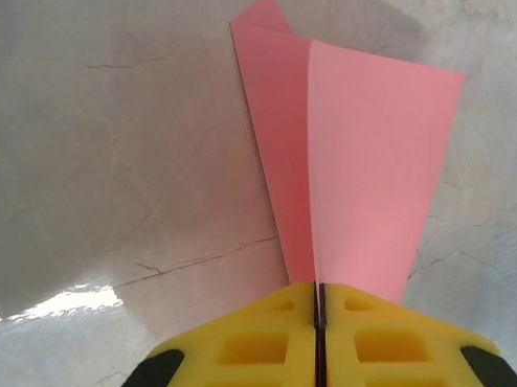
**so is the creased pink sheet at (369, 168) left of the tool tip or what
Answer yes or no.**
No

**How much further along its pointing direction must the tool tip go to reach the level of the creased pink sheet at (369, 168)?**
Approx. 7.1 centimeters

